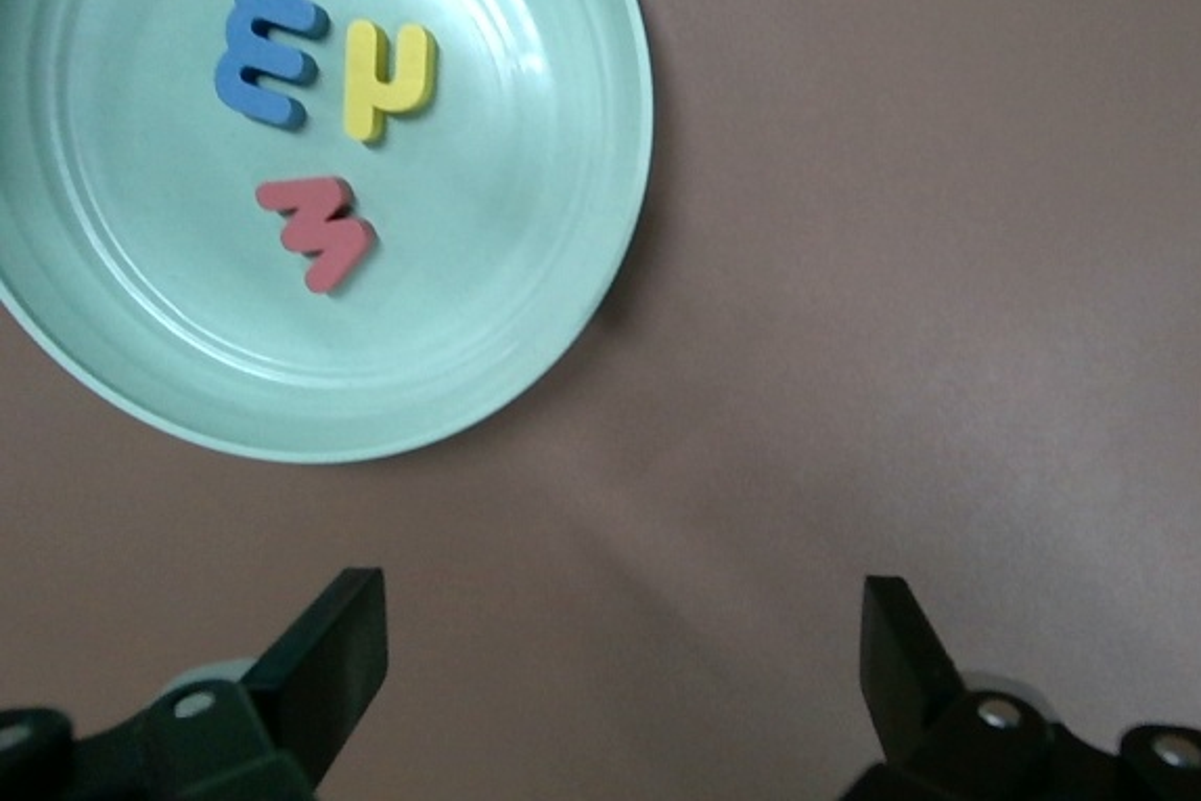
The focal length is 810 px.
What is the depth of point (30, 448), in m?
0.264
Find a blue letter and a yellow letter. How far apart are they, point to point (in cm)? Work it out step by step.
Blue letter: pixel (266, 55), depth ~ 23.3 cm
Yellow letter: pixel (365, 82), depth ~ 23.3 cm
Offset in the image plane ~ 3.0 cm
Depth offset = 23.3 - 23.3 = 0.0 cm
Total distance = sqrt(offset in the image plane**2 + depth offset**2) = sqrt(3.0**2 + 0.0**2) = 3.0 cm
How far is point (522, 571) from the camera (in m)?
0.271
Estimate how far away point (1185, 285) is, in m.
0.256
